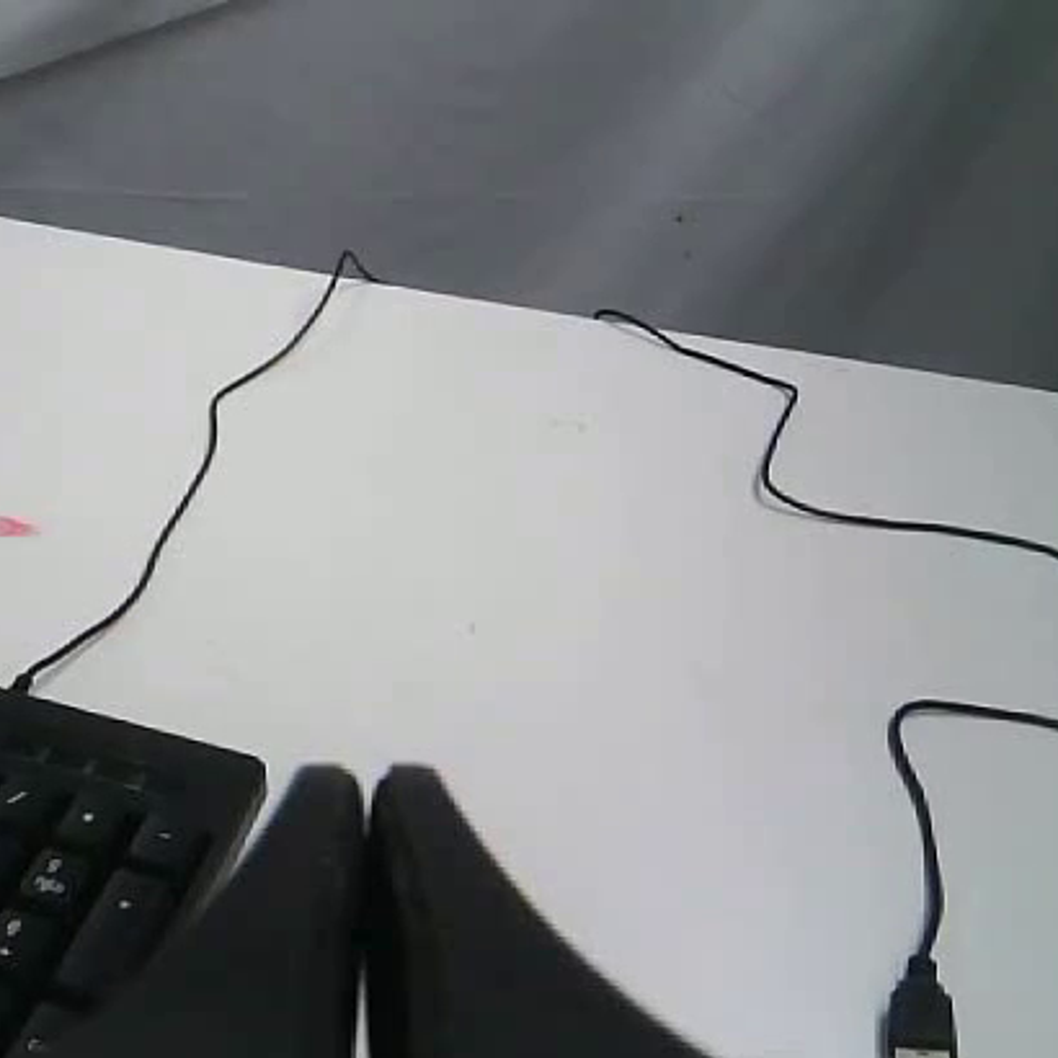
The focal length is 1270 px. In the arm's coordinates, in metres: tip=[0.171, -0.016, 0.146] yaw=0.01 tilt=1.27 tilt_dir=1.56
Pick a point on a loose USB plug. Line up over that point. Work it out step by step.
Loose USB plug: pixel (922, 1028)
Where the gripper would land: below the picture
Offset right in the picture ~ 0.156 m
Offset up in the picture ~ 0.104 m
Picture right, in the arm's axes = (cos(yaw), sin(yaw)) = (cos(0.01), sin(0.01)) = (1.000, 0.010)
Picture up, in the arm's axes = (-sin(yaw), cos(yaw)) = (-0.010, 1.000)
Move = offset right * picture right + offset up * picture up = 0.156 * (1.000, 0.010) + 0.104 * (-0.010, 1.000) = (0.155, 0.106) m
Target = tip + move = (0.171, -0.016) + (0.155, 0.106) = (0.326, 0.090) m
Length of the move = sqrt(0.155**2 + 0.106**2) = 0.188 m
Lined up before the move (within 0.02 m)? 0.188 >= 0.02, so no
